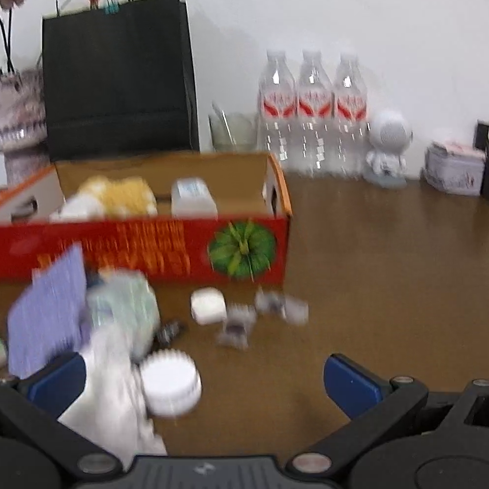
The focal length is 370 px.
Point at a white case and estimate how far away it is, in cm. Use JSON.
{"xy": [207, 304], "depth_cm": 29.5}
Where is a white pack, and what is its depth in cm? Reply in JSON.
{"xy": [192, 198], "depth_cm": 34.9}
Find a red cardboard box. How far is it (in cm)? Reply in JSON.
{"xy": [126, 250], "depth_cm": 32.2}
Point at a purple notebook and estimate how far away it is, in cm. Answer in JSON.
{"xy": [49, 314], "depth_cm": 23.9}
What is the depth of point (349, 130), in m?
0.564
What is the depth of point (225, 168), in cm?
49.8
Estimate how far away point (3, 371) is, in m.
0.247
